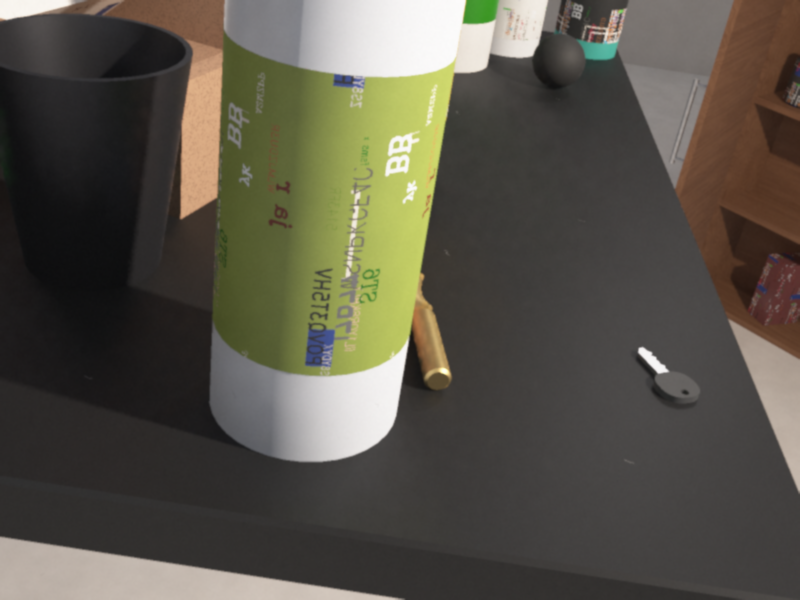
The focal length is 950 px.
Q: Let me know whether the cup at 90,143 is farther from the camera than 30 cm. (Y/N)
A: Y
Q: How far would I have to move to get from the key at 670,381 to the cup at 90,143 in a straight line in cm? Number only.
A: 27.2
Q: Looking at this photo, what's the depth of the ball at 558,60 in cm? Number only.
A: 75.6
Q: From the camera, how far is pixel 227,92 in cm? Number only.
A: 30.5
